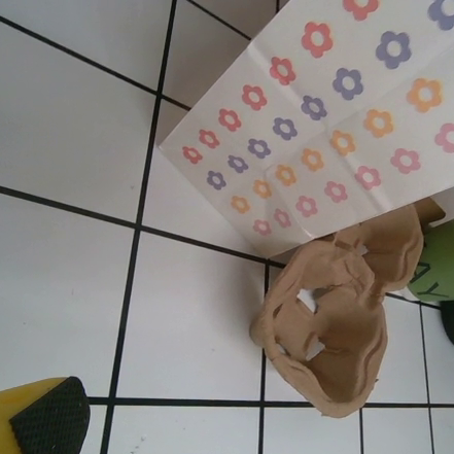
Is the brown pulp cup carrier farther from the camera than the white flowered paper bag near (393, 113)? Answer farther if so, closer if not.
farther
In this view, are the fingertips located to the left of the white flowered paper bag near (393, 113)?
yes
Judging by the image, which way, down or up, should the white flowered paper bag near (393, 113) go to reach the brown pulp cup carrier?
down
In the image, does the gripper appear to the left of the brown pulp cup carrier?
yes
